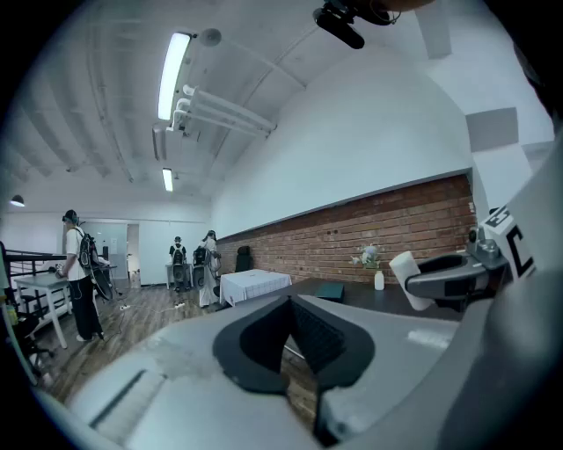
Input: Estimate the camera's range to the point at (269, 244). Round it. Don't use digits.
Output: One hundred eighty-one centimetres
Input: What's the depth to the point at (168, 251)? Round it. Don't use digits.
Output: Three hundred six centimetres
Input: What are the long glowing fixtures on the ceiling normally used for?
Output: They are used to light up the room.
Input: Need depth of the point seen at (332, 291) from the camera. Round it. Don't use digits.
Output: Sixty-nine centimetres
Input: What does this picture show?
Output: A fisheye view past a gripper's dark jaws into a large white room with a brick wall section, tables and a few people standing on a wood-look floor.
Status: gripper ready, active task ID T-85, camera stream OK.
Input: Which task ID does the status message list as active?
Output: The active task ID is T-85.
